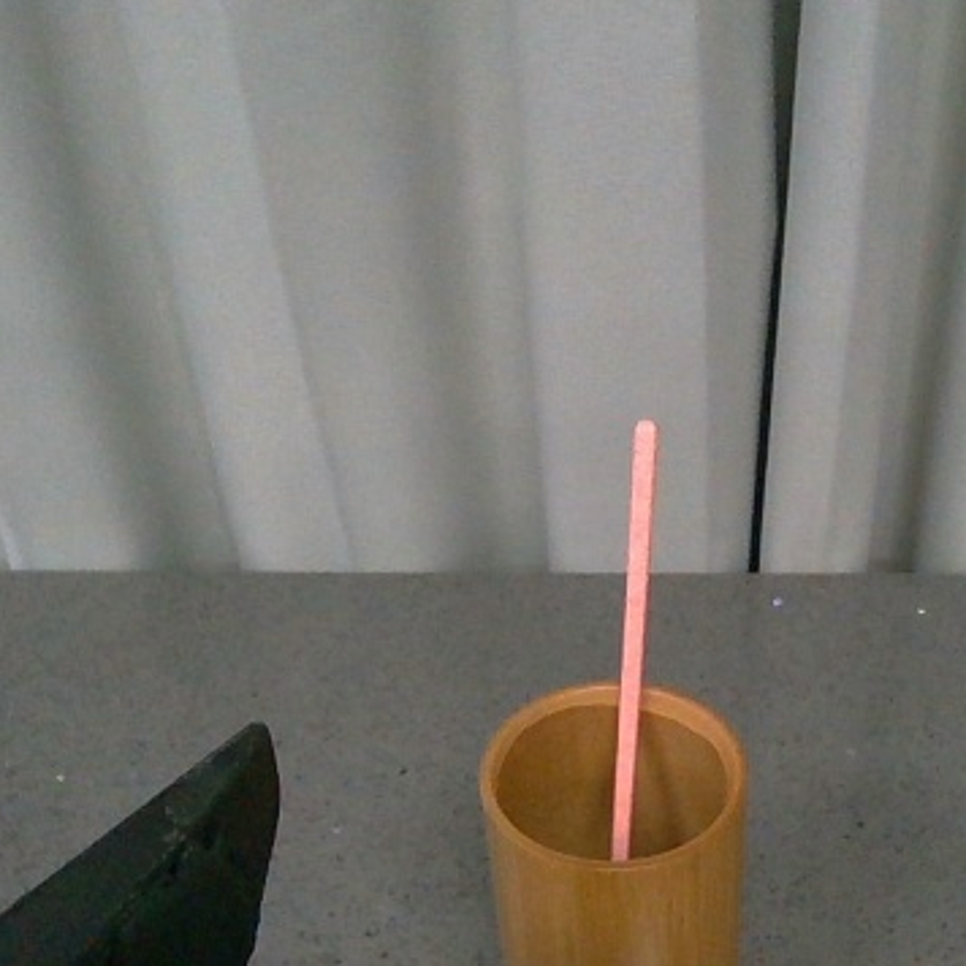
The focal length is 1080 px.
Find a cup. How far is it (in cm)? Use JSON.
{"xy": [622, 951], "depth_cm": 30.6}
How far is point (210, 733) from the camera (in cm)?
53.2
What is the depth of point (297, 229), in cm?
54.2
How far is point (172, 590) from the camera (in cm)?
64.4
